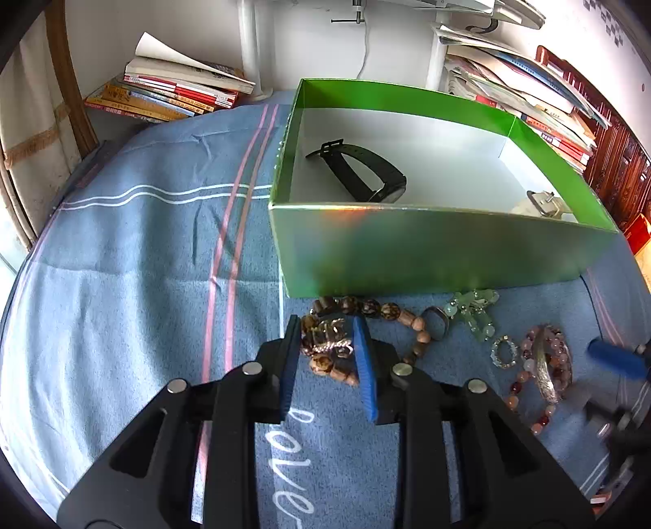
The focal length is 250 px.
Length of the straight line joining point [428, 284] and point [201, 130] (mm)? approximately 340mm
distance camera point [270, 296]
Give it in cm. approximately 14.9cm
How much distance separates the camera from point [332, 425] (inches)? approximately 4.1in
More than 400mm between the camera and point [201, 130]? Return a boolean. false
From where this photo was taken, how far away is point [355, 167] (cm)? approximately 22.5cm
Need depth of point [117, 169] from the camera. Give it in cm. approximately 24.9cm
